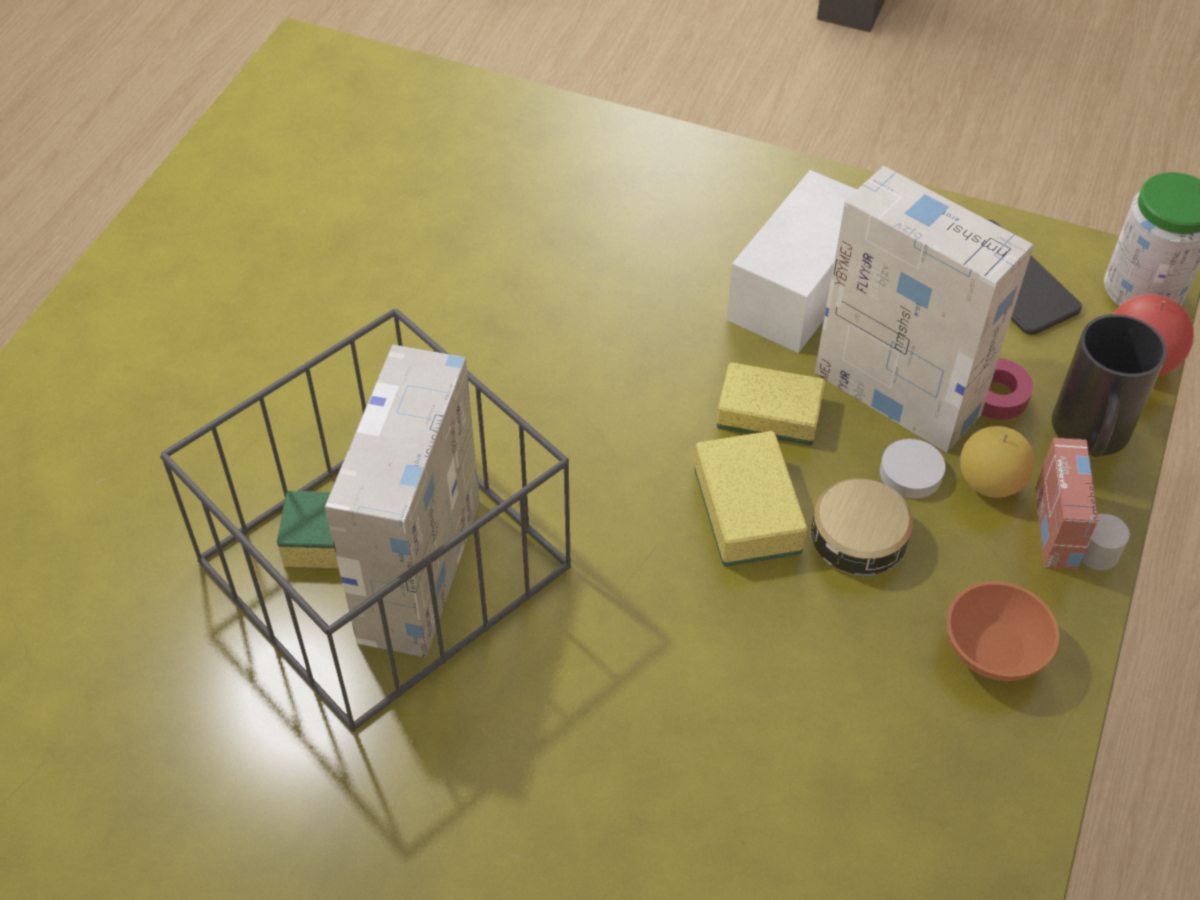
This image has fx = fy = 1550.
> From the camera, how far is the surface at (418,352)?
Approx. 1.24 metres.
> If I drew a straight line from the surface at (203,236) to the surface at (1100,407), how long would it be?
Approx. 0.90 metres.
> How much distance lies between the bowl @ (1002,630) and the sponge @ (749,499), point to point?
Approx. 0.24 metres.
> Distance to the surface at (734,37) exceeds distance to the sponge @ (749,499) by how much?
Approx. 1.56 metres.
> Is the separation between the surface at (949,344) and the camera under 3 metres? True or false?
True.
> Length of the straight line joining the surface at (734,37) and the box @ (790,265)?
Approx. 1.56 metres.
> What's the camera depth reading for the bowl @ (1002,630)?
Approx. 1.31 metres.
